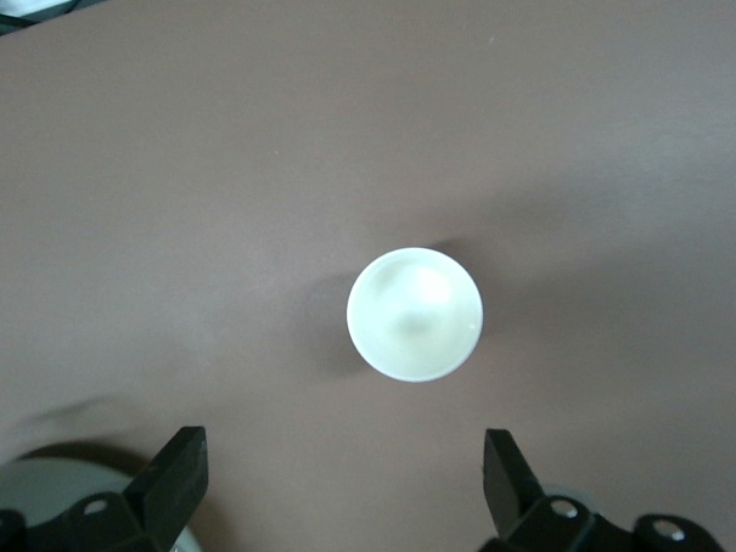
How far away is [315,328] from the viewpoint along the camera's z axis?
1.175 ft

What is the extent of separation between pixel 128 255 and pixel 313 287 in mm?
146

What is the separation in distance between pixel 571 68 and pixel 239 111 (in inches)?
9.65

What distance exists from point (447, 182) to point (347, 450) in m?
0.22

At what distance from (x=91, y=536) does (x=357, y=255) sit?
26.9cm

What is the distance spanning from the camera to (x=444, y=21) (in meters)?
0.34

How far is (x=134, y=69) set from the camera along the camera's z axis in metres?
0.36

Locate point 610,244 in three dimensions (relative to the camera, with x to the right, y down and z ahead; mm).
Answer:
(177, -23, 340)

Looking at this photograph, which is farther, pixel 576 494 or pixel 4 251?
pixel 4 251

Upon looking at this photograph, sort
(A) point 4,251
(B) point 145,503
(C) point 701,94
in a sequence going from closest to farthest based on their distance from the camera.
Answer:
(B) point 145,503 → (C) point 701,94 → (A) point 4,251

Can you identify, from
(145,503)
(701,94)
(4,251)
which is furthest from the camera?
(4,251)

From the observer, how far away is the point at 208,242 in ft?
1.18

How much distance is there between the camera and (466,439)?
1.164 ft

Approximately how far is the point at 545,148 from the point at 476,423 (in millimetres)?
210

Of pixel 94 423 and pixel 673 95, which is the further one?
pixel 94 423

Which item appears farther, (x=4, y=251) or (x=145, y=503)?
(x=4, y=251)

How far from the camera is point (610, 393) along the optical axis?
346mm

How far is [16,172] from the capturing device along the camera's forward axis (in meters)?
0.37

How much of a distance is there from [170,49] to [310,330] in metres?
0.24

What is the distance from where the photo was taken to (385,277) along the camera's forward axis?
0.35 meters

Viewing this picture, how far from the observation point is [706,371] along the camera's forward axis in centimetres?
34.0

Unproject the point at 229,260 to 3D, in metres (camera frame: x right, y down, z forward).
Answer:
(-0.105, -0.011, 0.360)

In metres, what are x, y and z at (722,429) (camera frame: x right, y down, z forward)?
(0.262, 0.114, 0.342)
